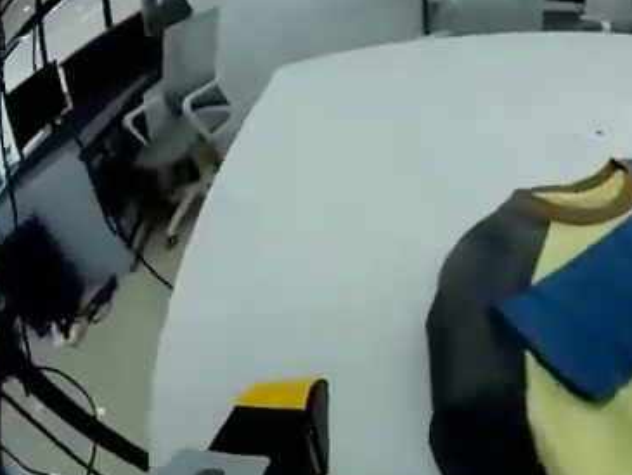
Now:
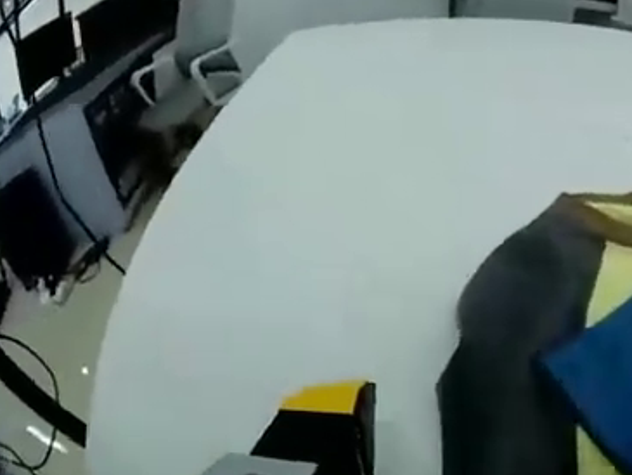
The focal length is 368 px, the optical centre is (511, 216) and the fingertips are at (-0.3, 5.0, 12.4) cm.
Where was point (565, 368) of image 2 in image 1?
[515, 311]
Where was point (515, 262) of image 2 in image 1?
[478, 244]
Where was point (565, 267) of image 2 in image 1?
[516, 244]
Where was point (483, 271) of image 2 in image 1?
[455, 251]
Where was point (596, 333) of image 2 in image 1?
[540, 287]
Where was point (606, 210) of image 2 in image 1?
[552, 199]
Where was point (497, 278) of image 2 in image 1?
[465, 256]
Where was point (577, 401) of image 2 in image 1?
[524, 333]
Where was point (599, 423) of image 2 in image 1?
[543, 348]
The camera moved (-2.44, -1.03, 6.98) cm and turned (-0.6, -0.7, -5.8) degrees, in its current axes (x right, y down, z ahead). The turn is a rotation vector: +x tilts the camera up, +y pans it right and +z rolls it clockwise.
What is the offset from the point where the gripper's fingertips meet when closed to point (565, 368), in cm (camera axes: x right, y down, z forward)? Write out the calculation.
In image 1: (515, 311)
Lens distortion: too large to triangulate
Depth by eye ≈ 14.9 cm
Right of the camera ≈ 2.3 cm
Down from the camera ≈ 6.6 cm
From the fingertips = (right, down, depth) - fingertips = (2.3, 6.6, 14.9) - (-0.3, 5.0, 12.4) = (2.6, 1.6, 2.5) cm
Between the fingers? no
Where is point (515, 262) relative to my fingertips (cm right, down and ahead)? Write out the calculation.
In image 1: (478, 244)
Lens distortion: small
Without the rotation = (478, 244) rotated by (0.6, 0.7, 5.8) degrees = (480, 237)
Shift in x = 480 - 515 = -35 px
Pixels from centre = 480 - 511 = -31 px
Depth = (focal length · move right - pixels from centre · move ahead) / shift = (368 · (-2.44) - (-31) · 6.98) / (-35) = (-897.92 - (-216.38)) / (-35) = -681.54 / (-35) = 19.5 cm
Right of the camera = (x - centre x) · depth / focal length = (515 - 511) · 19.5 / 368 = 0.2 cm
Down from the camera = (y - centre y) · depth / focal length = (262 - 216) · 19.5 / 368 = 2.4 cm
From the fingertips = (right, down, depth) - fingertips = (0.2, 2.4, 19.5) - (-0.3, 5.0, 12.4) = (0.5, -2.6, 7.1) cm
Between the fingers? no
